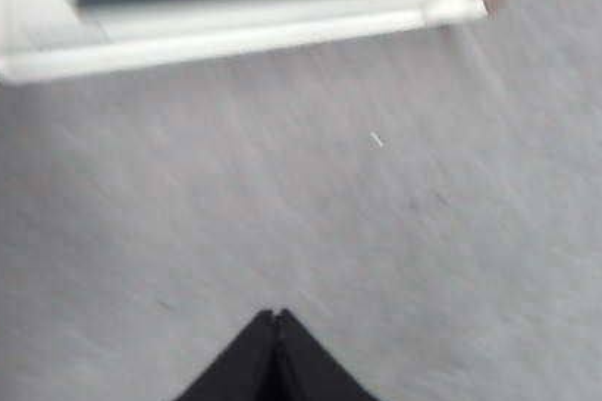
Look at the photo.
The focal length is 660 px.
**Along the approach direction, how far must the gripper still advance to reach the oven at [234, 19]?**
~29.6 centimeters

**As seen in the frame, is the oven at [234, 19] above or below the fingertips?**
above

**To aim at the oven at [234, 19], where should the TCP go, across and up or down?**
2.4 centimeters left; 3.2 centimeters up

